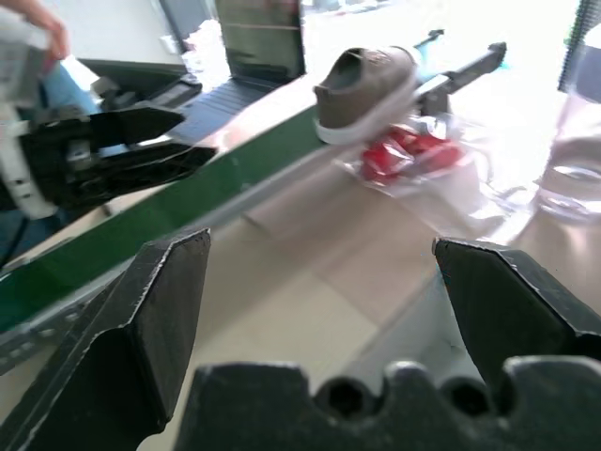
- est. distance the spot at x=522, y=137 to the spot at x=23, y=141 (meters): 0.459
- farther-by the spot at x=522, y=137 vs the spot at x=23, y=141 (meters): 0.156
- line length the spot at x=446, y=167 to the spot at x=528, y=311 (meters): 0.348
